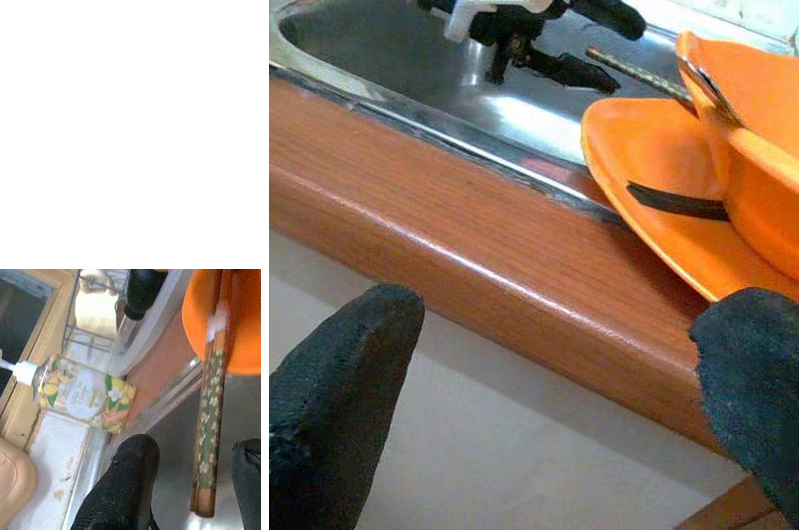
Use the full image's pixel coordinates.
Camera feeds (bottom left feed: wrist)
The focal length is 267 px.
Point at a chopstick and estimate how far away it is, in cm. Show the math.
Position in the image: (209, 421)
Opposite edges: (200, 392), (223, 393)
Apparent span = sqrt((223 - 200)^2 + (393 - 392)^2) = 23 px
Physical span ≈ 1.0 cm
Depth = focal length * physical span / apparent span = 267 * 1.0 / 23 = 11.6 cm
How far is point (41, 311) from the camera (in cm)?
60.2
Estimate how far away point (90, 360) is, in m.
0.510
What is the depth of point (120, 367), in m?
0.441
